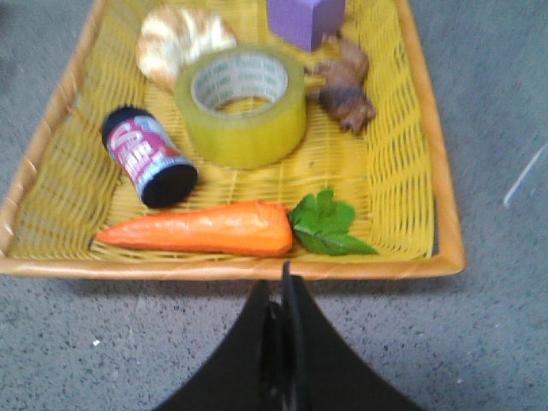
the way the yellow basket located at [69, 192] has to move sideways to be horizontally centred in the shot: right.
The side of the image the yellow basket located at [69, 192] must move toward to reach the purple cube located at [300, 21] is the right.
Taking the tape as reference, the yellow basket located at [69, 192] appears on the left side in the photo.
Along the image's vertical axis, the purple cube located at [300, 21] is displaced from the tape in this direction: up.
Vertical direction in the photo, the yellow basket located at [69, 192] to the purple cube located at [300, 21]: up.
